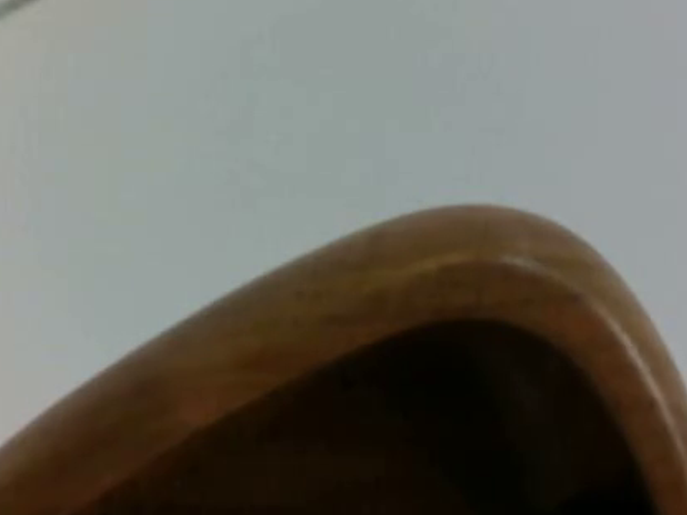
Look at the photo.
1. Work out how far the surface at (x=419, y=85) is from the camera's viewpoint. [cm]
36.8 centimeters or so.
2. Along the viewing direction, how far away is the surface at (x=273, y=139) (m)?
The surface at (x=273, y=139) sits about 0.384 meters away.
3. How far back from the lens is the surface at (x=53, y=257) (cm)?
It's about 40.7 centimeters away.
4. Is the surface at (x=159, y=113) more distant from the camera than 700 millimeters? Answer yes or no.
No.
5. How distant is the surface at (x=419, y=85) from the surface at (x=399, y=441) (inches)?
approx 10.1 inches
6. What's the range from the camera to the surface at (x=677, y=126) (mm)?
I'd estimate 359 millimeters.
